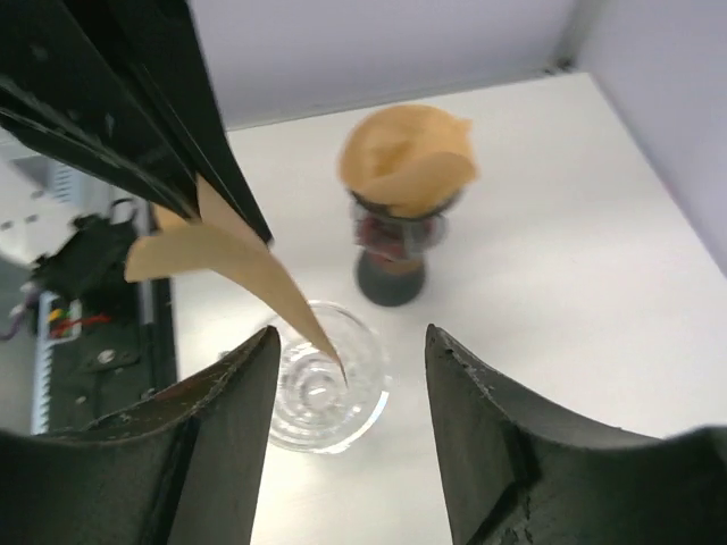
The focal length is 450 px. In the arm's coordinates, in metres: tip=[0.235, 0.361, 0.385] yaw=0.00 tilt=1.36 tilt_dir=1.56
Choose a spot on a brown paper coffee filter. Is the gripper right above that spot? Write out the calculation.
Brown paper coffee filter: at (420, 141)
Spot straight below the gripper: (344, 456)
Offset right in the picture ~ 0.065 m
Offset up in the picture ~ 0.248 m
Picture right, in the arm's axes = (cos(yaw), sin(yaw)) = (cos(0.00), sin(0.00)) = (1.000, 0.000)
Picture up, in the arm's axes = (-sin(yaw), cos(yaw)) = (0.000, 1.000)
Move = offset right * picture right + offset up * picture up = 0.065 * (1.000, 0.000) + 0.248 * (0.000, 1.000) = (0.065, 0.248) m
Target = tip + move = (0.235, 0.361) + (0.065, 0.248) = (0.300, 0.609) m
Length of the move = sqrt(0.065**2 + 0.248**2) = 0.256 m
Lined up (within 0.02 m)? 0.256 >= 0.02, so no
